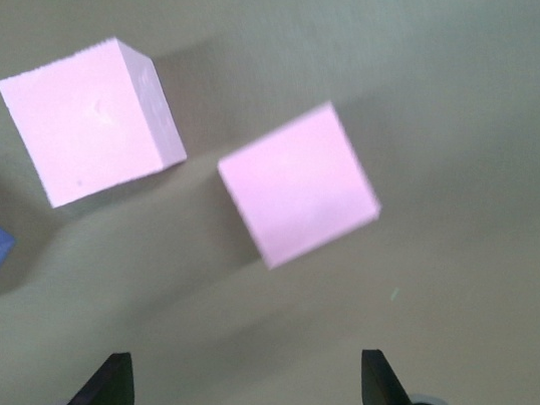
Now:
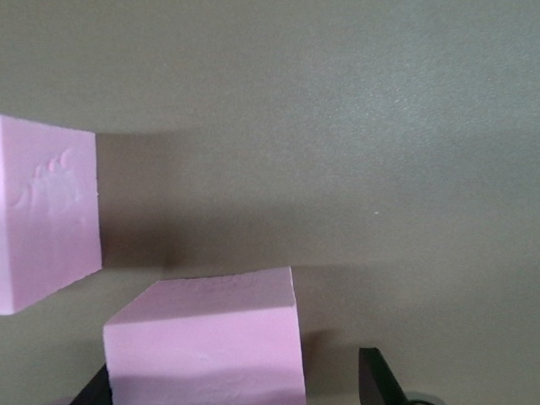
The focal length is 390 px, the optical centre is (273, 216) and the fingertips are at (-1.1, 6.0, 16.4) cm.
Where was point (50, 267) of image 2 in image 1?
[166, 145]
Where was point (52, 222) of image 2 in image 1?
[157, 117]
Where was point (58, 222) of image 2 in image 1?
[159, 117]
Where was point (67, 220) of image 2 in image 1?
[162, 118]
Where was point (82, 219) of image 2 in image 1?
[167, 119]
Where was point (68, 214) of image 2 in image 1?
[160, 114]
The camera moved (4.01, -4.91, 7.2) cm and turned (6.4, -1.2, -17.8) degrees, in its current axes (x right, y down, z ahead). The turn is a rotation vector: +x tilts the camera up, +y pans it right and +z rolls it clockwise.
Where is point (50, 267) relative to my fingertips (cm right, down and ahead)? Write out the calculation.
In image 1: (166, 145)
Lens distortion: small
Corrected for the turn = (166, 145) rotated by (-6.4, 1.2, 17.8) degrees = (196, 162)
Shift in x = 196 - 50 = 146 px
Pixels from centre = 196 - 273 = -77 px
Depth = (focal length × move right - pixels from centre × move ahead) / shift = (390 × 4.01 - (-77) × 7.2) / 146 = (1563.9 - (-554.4)) / 146 = 2118.3 / 146 = 14.5 cm
Right of the camera = (x - centre x) × depth / focal length = (50 - 273) × 14.5 / 390 = -8.3 cm
Down from the camera = (y - centre y) × depth / focal length = (267 - 216) × 14.5 / 390 = 1.9 cm
From the fingertips = (right, down, depth) - fingertips = (-8.3, 1.9, 14.5) - (-1.1, 6.0, 16.4) = (-7.2, -4.1, -1.9) cm
Between the fingers? no
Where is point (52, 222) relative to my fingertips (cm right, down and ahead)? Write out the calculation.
In image 1: (157, 117)
Lens distortion: small
Corrected for the turn = (157, 117) rotated by (-6.4, 1.2, 17.8) degrees = (197, 134)
Shift in x = 197 - 52 = 145 px
Pixels from centre = 197 - 273 = -76 px
Depth = (focal length × move right - pixels from centre × move ahead) / shift = (390 × 4.01 - (-76) × 7.2) / 145 = (1563.9 - (-547.2)) / 145 = 2111.1 / 145 = 14.6 cm
Right of the camera = (x - centre x) × depth / focal length = (52 - 273) × 14.6 / 390 = -8.3 cm
Down from the camera = (y - centre y) × depth / focal length = (222 - 216) × 14.6 / 390 = 0.2 cm
From the fingertips = (right, down, depth) - fingertips = (-8.3, 0.2, 14.6) - (-1.1, 6.0, 16.4) = (-7.2, -5.8, -1.8) cm
Between the fingers? no
